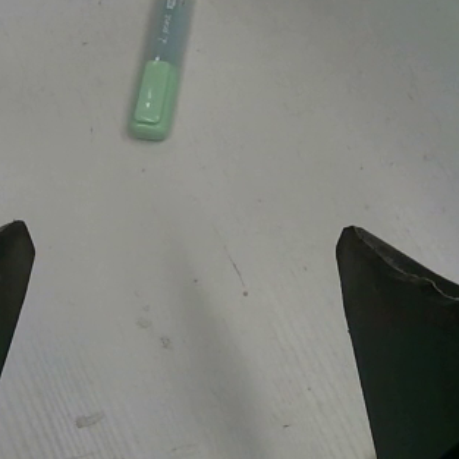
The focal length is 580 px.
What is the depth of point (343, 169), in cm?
32.7
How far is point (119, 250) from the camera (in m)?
0.311
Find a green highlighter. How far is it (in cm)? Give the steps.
Pixel: (169, 30)
Endpoints: (145, 51), (183, 58)
Span in pixels = √((183 - 145)² + (58 - 51)²) = 39 px
True span ≈ 2.4 cm
Depth = focal length · true span / span in pixels = 580 · 2.4 / 39 = 35.7 cm
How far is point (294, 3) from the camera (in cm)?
37.1
